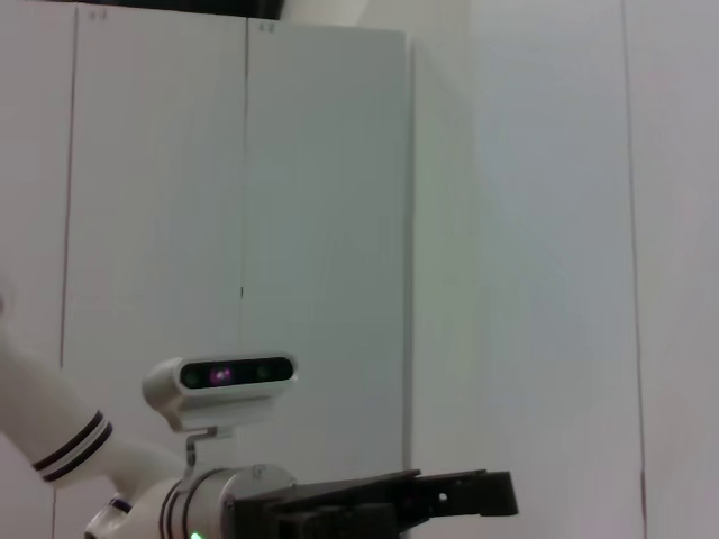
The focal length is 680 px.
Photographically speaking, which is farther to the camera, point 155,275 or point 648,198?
point 155,275

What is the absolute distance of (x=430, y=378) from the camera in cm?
123.6

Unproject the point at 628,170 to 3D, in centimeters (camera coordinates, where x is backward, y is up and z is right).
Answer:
(-68.3, 10.2, 26.0)

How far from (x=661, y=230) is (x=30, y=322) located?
107.6cm

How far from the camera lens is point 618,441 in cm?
70.0

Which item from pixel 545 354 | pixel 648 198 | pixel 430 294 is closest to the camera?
pixel 648 198

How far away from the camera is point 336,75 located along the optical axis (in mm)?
1400

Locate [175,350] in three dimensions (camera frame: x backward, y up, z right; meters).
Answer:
(-1.286, -0.148, -0.361)

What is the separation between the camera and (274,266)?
133.6 cm

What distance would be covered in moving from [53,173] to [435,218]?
711 millimetres

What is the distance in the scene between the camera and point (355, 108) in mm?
1398

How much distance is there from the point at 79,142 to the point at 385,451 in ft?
2.738

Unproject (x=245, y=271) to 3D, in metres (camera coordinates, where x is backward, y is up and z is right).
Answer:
(-1.325, 0.003, -0.238)

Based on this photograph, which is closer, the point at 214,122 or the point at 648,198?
the point at 648,198

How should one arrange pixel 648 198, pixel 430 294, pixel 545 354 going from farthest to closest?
pixel 430 294, pixel 545 354, pixel 648 198

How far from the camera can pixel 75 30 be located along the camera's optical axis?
131.3cm

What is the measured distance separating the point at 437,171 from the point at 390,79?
31.0 centimetres

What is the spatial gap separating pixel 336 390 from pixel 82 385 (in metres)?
0.467

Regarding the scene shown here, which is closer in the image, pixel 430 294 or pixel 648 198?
pixel 648 198

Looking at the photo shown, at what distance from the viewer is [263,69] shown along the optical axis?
4.518 feet

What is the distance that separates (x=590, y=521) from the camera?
2.451ft

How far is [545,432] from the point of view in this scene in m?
0.839

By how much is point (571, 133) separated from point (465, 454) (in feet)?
1.769
